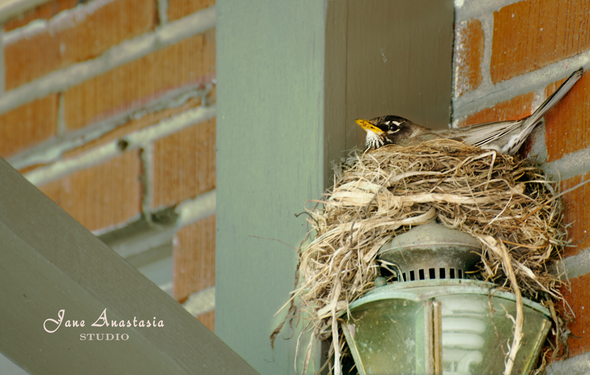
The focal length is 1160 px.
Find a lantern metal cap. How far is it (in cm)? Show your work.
Location: (432, 253)
Opposite edges: (377, 254), (480, 253)
Apparent size = √((480 − 377)² + (254 − 253)²) = 103 px
Physical size ≈ 9.3 cm
Depth = focal length × physical size ÷ apparent size = 1160 × 9.3 ÷ 103 = 104.7 cm
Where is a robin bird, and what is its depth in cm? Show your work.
Location: (468, 135)
Opposite edges: (366, 139), (580, 75)
Apparent size = √((580 − 366)² + (139 − 75)²) = 223 px
Physical size ≈ 23.7 cm
Depth = focal length × physical size ÷ apparent size = 1160 × 23.7 ÷ 223 = 123.3 cm
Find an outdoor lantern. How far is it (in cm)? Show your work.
Location: (440, 313)
Opposite edges: (354, 301), (548, 327)
Apparent size = √((548 − 354)² + (327 − 301)²) = 196 px
Physical size ≈ 16.9 cm
Depth = focal length × physical size ÷ apparent size = 1160 × 16.9 ÷ 196 = 100.0 cm
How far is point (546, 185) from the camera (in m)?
1.155
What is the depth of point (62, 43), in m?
1.582
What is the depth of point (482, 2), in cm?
128.6
